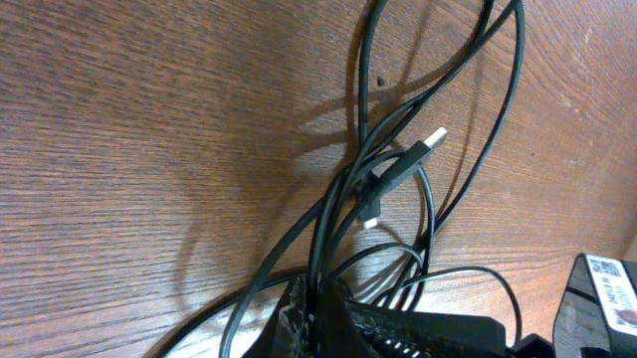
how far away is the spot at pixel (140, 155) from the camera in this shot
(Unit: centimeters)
Roughly 10.0 cm
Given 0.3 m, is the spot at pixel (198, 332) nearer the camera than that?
Yes
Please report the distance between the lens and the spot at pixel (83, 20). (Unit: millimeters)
Roughly 83 mm
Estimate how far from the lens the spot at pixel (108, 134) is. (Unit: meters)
Roughly 0.094 m
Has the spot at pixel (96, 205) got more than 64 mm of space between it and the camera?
Yes
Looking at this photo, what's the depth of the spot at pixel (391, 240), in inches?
Roughly 7.5 in
